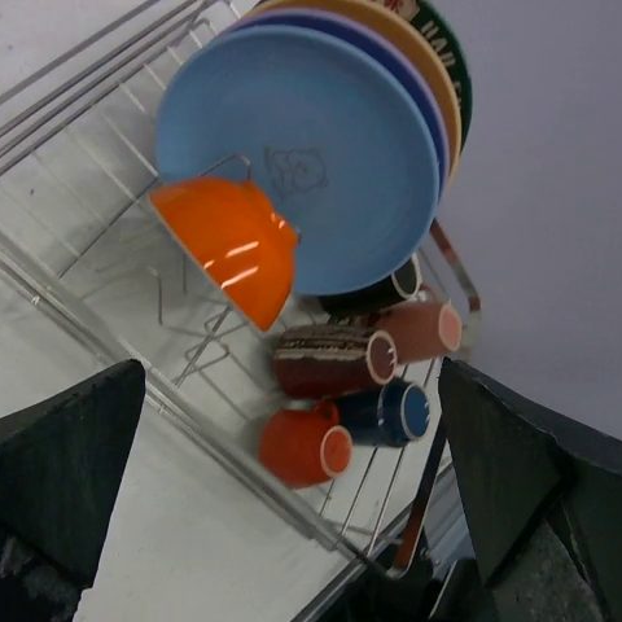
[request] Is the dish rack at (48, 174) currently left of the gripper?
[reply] yes
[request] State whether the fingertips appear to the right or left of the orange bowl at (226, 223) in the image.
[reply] right
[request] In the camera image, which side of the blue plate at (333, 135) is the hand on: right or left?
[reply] left
